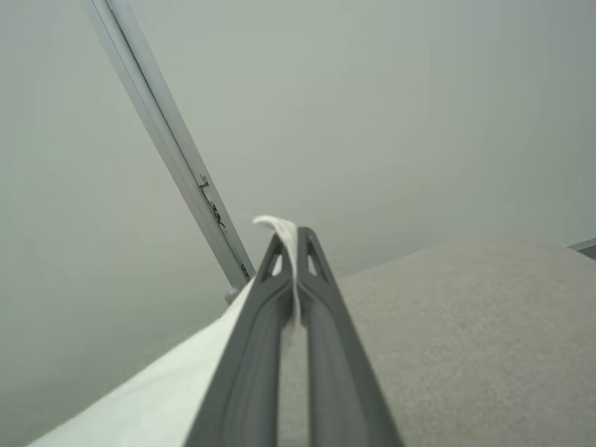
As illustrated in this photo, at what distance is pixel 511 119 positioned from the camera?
571 mm

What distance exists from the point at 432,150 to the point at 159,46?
21.30 inches

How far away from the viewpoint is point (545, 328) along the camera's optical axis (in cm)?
26.5

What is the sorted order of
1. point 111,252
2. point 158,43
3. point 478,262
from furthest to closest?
point 111,252
point 158,43
point 478,262

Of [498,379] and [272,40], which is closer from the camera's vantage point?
[498,379]

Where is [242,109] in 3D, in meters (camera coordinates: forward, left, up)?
(0.564, 0.104, 0.214)

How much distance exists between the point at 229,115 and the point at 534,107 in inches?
22.90

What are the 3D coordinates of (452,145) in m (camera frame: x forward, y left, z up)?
(0.592, -0.304, 0.154)

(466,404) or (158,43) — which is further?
(158,43)

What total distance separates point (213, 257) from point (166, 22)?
1.479 ft

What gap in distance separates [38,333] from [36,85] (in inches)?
22.21

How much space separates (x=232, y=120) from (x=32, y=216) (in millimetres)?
464

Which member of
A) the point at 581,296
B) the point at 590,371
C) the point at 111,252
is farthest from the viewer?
the point at 111,252

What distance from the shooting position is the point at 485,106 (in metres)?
0.564

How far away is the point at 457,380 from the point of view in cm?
24.9

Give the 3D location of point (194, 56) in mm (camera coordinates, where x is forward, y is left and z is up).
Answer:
(531, 184, 298)

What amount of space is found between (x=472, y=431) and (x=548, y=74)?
0.638 meters

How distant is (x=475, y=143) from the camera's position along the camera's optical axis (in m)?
0.590

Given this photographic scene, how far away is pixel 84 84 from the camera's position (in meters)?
0.537

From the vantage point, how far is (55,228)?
2.042 ft

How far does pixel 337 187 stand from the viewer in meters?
0.621

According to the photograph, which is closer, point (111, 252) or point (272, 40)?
point (272, 40)

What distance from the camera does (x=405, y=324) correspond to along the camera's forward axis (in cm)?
32.8
